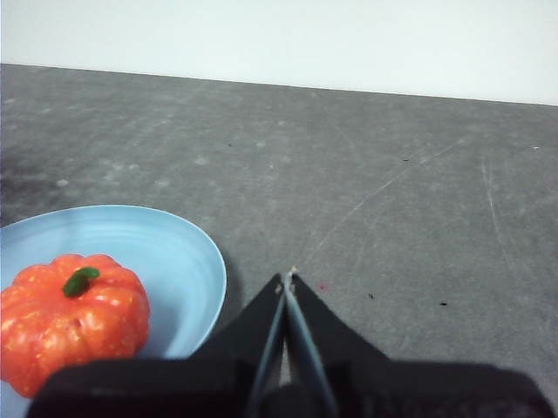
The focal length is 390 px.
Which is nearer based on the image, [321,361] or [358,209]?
[321,361]

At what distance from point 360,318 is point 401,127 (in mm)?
390

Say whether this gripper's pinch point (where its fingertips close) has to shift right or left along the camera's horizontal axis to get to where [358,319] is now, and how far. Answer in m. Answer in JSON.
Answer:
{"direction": "right", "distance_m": 0.052}

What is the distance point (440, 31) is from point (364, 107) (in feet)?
0.626

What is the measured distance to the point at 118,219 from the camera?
33.2cm

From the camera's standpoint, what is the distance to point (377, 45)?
2.302 ft

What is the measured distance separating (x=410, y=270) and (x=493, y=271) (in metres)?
0.069

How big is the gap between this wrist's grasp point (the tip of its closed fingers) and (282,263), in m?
0.192

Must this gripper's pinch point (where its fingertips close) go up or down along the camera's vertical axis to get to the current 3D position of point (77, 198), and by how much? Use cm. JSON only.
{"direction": "up", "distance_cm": 3.6}

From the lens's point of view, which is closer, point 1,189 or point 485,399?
point 485,399

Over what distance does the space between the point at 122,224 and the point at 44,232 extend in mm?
59

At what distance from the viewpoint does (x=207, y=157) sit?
18.94 inches

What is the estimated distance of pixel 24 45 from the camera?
0.775 m

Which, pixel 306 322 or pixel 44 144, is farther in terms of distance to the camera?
pixel 44 144

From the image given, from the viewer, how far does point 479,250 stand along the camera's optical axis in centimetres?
34.8

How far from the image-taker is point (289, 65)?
29.13 inches

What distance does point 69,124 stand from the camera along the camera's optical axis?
54.2 centimetres

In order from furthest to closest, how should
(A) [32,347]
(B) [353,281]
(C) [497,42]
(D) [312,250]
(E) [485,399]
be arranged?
(C) [497,42] > (D) [312,250] > (B) [353,281] > (A) [32,347] > (E) [485,399]

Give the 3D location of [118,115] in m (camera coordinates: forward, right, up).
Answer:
(0.579, -0.246, 0.136)

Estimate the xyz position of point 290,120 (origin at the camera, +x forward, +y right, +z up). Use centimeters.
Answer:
(59.7, 0.7, 13.3)

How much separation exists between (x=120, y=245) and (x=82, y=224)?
37mm

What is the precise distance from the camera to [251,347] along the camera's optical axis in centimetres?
8.3

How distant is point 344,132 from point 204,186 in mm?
241

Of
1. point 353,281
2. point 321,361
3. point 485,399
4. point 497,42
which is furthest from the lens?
point 497,42

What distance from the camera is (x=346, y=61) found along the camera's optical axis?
72.3 centimetres

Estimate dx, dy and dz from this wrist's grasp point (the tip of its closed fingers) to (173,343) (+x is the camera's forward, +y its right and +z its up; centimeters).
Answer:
(11.9, -7.2, -6.1)

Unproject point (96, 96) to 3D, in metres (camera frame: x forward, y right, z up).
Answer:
(0.646, -0.310, 0.183)
